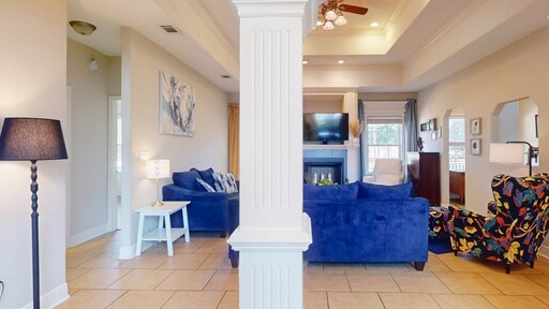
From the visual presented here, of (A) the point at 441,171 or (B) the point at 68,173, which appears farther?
(A) the point at 441,171

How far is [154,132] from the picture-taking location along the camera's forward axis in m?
4.33

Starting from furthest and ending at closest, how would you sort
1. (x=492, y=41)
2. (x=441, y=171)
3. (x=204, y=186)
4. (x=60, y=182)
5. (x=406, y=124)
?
1. (x=406, y=124)
2. (x=441, y=171)
3. (x=204, y=186)
4. (x=492, y=41)
5. (x=60, y=182)

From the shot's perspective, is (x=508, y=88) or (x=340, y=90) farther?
(x=340, y=90)

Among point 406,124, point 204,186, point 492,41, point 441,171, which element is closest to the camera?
point 492,41

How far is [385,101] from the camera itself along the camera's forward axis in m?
7.71

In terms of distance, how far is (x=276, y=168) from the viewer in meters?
1.52

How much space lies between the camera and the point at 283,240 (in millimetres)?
1493

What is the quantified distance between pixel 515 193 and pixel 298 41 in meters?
2.75

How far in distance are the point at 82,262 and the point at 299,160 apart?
3.37m

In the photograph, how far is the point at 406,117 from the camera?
25.1ft

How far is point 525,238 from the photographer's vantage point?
288 centimetres

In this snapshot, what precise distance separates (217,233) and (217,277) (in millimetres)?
1534

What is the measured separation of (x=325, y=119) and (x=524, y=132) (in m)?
3.96

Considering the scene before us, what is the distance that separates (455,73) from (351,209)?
404 cm

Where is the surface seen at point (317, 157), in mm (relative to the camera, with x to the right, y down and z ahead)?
(1012, 55, 7009)

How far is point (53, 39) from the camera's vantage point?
103 inches

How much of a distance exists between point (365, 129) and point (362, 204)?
511 centimetres

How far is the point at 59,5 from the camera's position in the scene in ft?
8.82

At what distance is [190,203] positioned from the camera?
4.48 meters

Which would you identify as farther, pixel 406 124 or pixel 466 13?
pixel 406 124

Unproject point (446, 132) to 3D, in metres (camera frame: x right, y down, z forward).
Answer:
(3.50, -0.45, 5.99)

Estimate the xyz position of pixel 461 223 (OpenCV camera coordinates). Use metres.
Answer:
(2.11, 0.78, 3.34)
